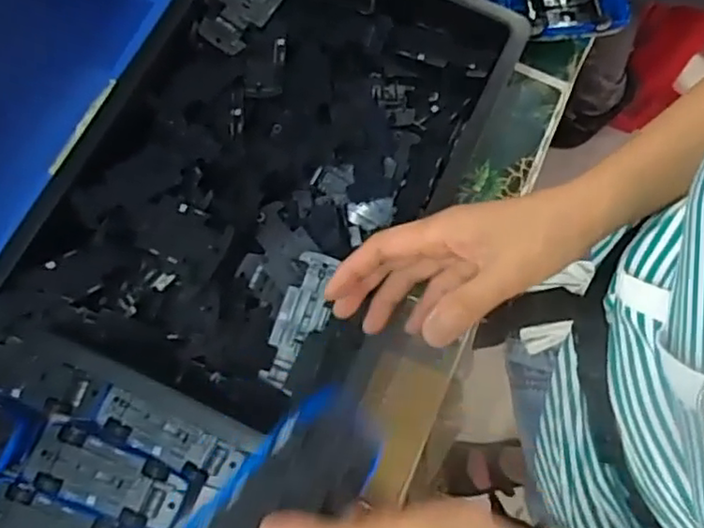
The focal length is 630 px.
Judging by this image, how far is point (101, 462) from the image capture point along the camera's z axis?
559 mm

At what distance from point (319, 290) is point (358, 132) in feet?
0.54

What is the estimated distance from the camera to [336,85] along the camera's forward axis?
60.7 centimetres

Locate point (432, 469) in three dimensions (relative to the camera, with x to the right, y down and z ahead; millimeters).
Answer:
(159, 397, 1244)

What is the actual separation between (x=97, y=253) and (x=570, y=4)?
0.53 metres

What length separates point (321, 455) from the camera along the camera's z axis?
33.1 centimetres

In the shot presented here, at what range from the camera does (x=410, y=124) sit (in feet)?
1.97

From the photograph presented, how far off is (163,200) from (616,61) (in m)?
0.87

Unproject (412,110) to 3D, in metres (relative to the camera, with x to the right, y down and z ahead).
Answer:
(0.060, -0.152, 0.604)

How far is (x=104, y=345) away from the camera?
533 mm

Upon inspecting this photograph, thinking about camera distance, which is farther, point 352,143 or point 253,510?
point 352,143

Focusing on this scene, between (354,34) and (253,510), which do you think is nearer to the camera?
(253,510)

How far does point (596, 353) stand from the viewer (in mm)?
365

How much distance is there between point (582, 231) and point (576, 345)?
3.38 inches

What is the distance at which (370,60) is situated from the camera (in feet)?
1.99

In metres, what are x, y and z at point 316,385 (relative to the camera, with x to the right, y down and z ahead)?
(-0.029, 0.103, 0.551)

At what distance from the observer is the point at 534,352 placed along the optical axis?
1.345 feet

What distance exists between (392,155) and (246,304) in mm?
197

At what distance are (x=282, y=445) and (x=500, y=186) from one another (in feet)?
1.29

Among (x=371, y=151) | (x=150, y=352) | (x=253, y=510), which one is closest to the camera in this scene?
(x=253, y=510)

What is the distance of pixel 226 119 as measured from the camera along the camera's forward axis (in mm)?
583

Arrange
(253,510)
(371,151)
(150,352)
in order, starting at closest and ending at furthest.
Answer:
(253,510) < (150,352) < (371,151)

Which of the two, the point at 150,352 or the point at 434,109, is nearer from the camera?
the point at 150,352
